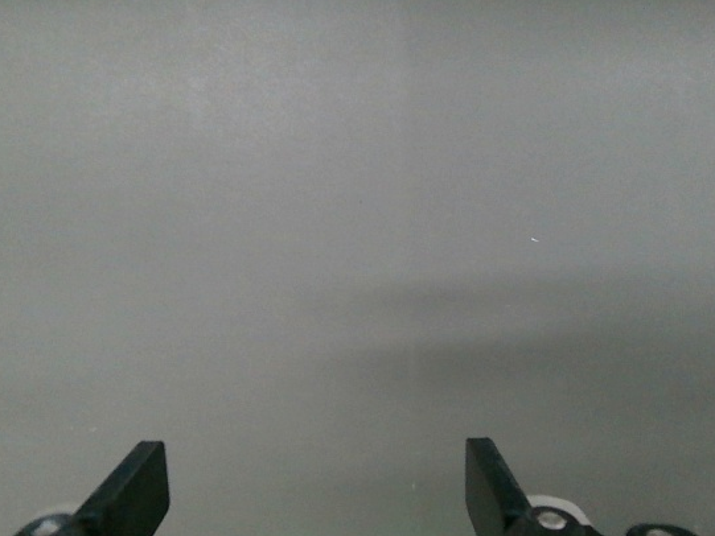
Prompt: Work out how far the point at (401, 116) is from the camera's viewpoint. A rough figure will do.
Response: 535 millimetres

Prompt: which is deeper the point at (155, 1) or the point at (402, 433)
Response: The point at (402, 433)

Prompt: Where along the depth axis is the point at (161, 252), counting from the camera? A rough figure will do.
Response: 557 millimetres

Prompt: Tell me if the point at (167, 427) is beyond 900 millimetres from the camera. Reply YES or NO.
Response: NO

